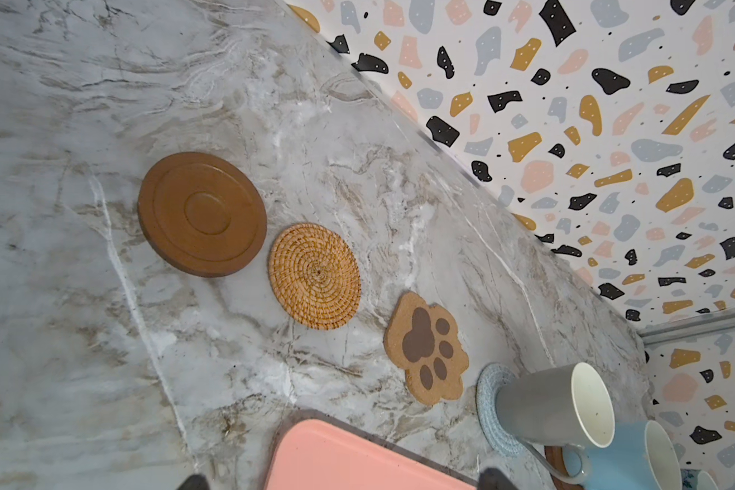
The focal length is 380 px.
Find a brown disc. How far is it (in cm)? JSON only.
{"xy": [201, 210], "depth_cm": 33.3}
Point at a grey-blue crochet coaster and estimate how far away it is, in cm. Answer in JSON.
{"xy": [495, 374], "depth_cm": 49.1}
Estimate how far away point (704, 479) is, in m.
0.50
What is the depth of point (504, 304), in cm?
56.1
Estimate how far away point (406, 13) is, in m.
0.50
